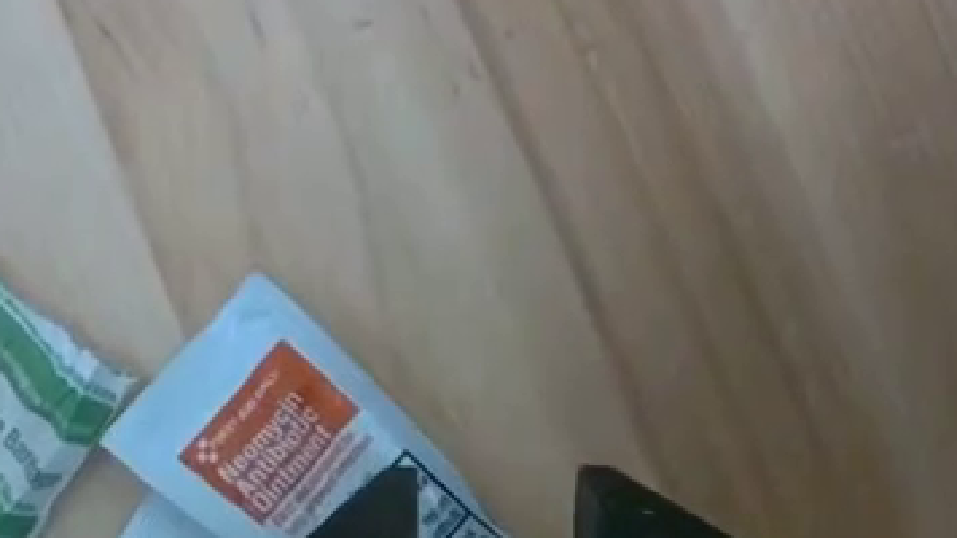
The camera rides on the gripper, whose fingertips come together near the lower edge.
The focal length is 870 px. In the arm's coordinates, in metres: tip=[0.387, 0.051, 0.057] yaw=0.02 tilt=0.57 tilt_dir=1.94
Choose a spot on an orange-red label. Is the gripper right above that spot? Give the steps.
Orange-red label: pixel (278, 445)
Where the gripper would land: (513, 514)
Offset right in the picture ≈ -0.031 m
Offset up in the picture ≈ 0.010 m
Picture right, in the arm's axes = (cos(yaw), sin(yaw)) = (cos(0.02), sin(0.02)) = (1.000, 0.020)
Picture up, in the arm's axes = (-sin(yaw), cos(yaw)) = (-0.020, 1.000)
Move = offset right * picture right + offset up * picture up = -0.031 * (1.000, 0.020) + 0.010 * (-0.020, 1.000) = (-0.031, 0.009) m
Goal = tip + move = (0.387, 0.051) + (-0.031, 0.009) = (0.356, 0.060) m
Length of the move = sqrt((-0.031)^2 + 0.009^2) = 0.032 m
Lined up (within 0.02 m)? 0.032 >= 0.02, so no
